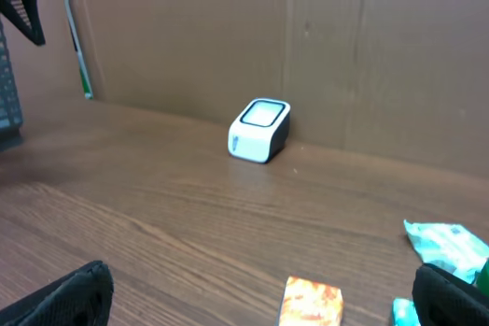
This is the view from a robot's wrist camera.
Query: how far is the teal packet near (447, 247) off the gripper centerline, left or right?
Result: Right by 199 mm
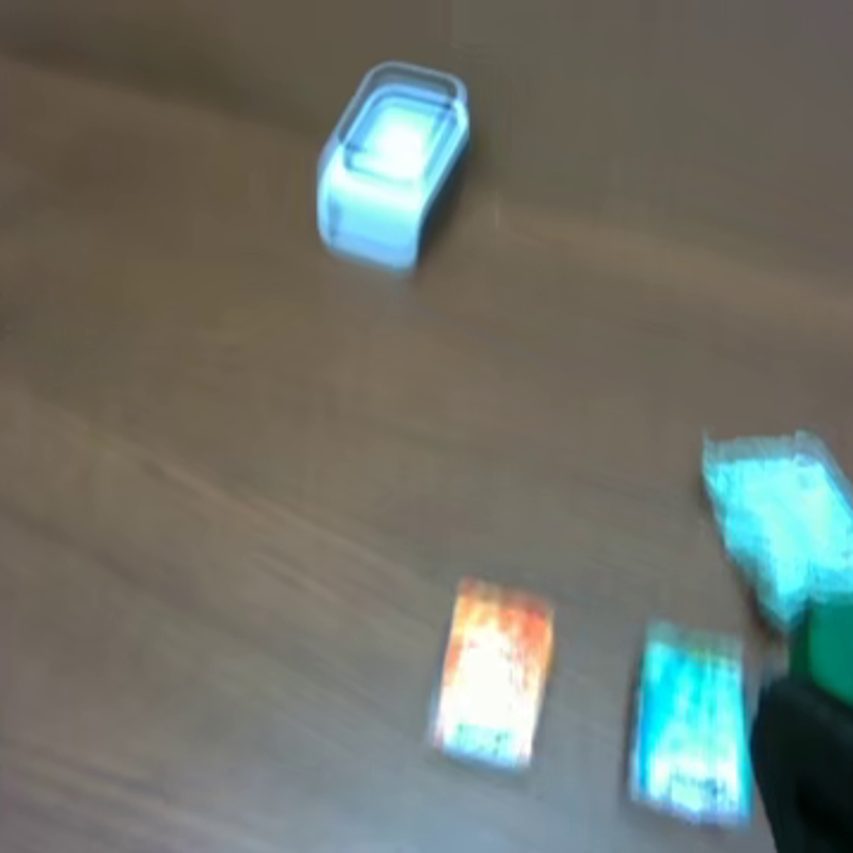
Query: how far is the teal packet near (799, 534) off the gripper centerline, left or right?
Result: Right by 229 mm
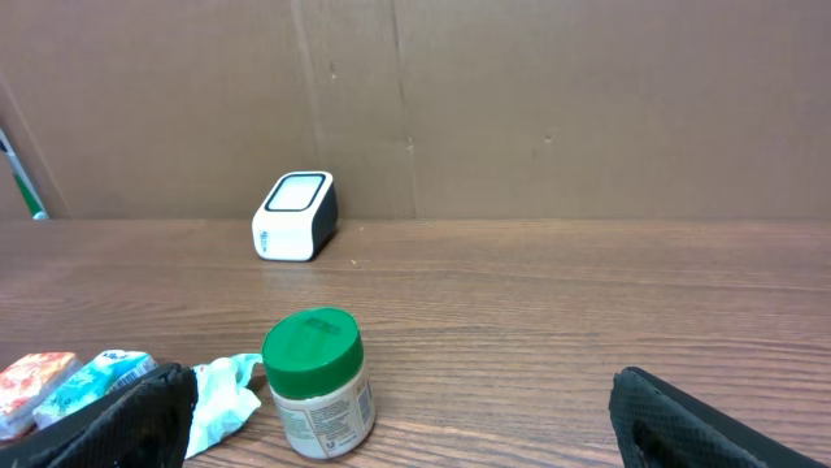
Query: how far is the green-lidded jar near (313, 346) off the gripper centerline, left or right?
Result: Left by 65 mm
